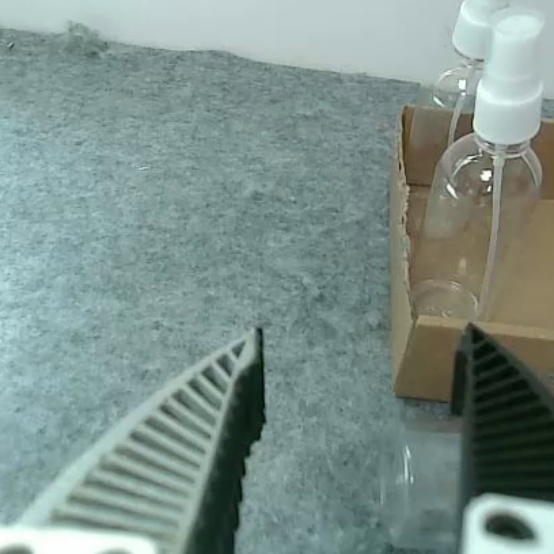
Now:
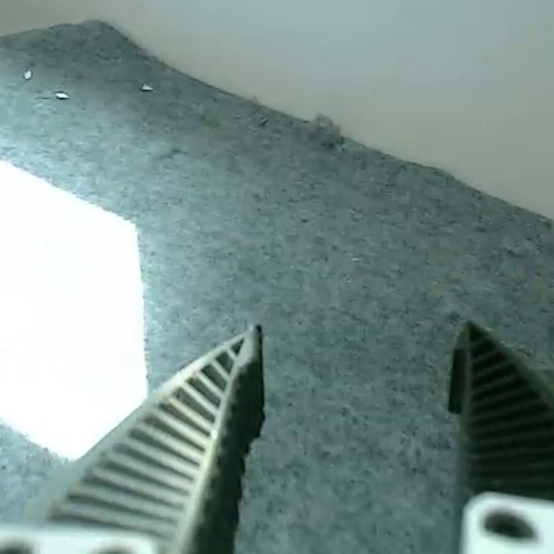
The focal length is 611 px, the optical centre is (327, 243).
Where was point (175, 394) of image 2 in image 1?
on the gripper
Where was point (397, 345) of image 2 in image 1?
[202, 242]
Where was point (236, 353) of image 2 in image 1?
on the gripper
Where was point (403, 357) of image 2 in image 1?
[211, 252]
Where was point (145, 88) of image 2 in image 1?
out of view
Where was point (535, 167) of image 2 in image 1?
[311, 23]
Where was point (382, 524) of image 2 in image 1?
hidden
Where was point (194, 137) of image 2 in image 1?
out of view
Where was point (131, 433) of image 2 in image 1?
on the gripper
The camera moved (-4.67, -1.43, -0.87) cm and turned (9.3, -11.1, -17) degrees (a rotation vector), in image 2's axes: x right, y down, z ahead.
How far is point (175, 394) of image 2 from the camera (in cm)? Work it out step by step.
Match in image 1: it moves with the camera, so can't triangulate
Estimated depth ≈ 10.4 cm
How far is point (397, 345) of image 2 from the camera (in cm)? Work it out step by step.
Match in image 1: (202, 242)
Lens distortion: small
Corrected for the turn = (202, 242) rotated by (-9.3, 11.1, 17) degrees = (311, 321)
Disparity in x = 311 - 397 = -86 px
Pixels from centre = 311 - 327 = -16 px
Depth = (focal length · move right - pixels from centre · move ahead) / disparity = (611 · (-4.67) - (-16) · (-0.87)) / (-86) = (-2853.37 - 13.92) / (-86) = -2867.29 / (-86) = 33.3 cm
